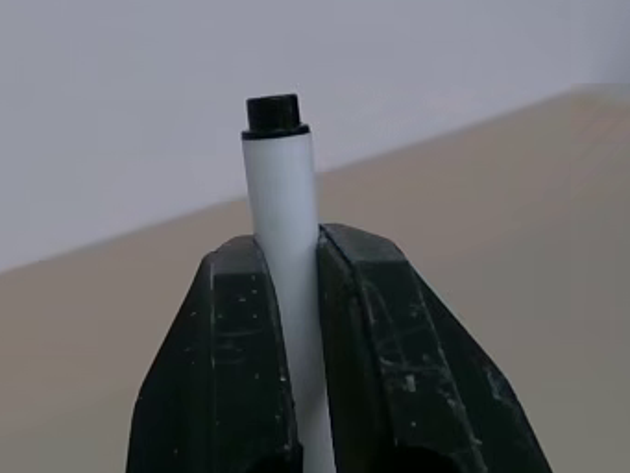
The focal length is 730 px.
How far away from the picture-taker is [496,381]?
7.0cm

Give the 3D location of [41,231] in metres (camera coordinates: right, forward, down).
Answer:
(-0.203, 0.525, -0.003)

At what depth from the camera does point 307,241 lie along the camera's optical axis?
0.308ft

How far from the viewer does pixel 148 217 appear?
0.568 meters

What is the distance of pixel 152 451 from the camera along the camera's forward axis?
0.062m

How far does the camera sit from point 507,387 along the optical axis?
0.070 meters

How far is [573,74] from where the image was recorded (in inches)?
31.70

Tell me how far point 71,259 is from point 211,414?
45.6 cm

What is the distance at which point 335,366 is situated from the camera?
0.273 feet

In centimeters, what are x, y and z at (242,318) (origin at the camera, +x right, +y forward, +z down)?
(-0.7, 7.4, 0.8)

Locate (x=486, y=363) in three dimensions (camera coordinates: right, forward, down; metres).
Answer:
(0.016, 0.071, 0.012)

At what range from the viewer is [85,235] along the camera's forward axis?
545 millimetres

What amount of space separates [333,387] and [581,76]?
31.60 inches

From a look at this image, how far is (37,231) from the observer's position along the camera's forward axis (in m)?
0.524
